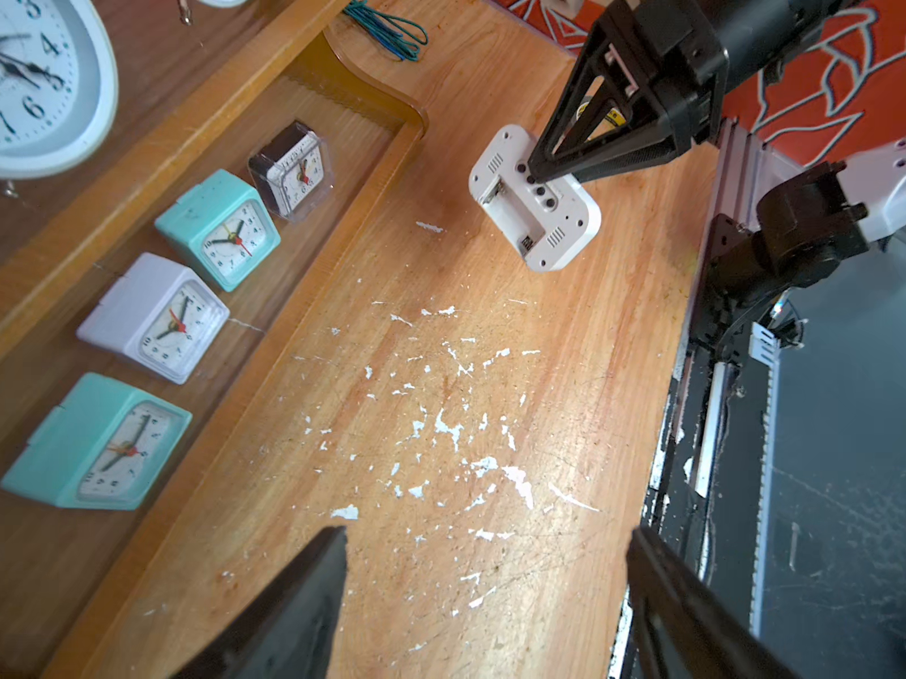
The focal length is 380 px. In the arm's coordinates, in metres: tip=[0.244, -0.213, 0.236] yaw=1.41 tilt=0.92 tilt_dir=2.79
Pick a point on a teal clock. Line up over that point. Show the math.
Teal clock: at (103, 442)
Going straight down, the gripper lands at: (411, 524)
Error right in the picture ≈ -0.167 m
Error up in the picture ≈ 0.039 m
Picture right, in the arm's axes = (cos(yaw), sin(yaw)) = (cos(1.41), sin(1.41)) = (0.160, 0.987)
Picture up, in the arm's axes = (-sin(yaw), cos(yaw)) = (-0.987, 0.160)
Move = error right × picture right + error up × picture up = -0.167 × (0.160, 0.987) + 0.039 × (-0.987, 0.160) = (-0.065, -0.159) m
Target = tip + move = (0.244, -0.213) + (-0.065, -0.159) = (0.179, -0.372) m
Length of the move = √((-0.065)² + (-0.159)²) = 0.172 m
Lined up before the move (within 0.02 m)? 0.172 ≥ 0.02, so no
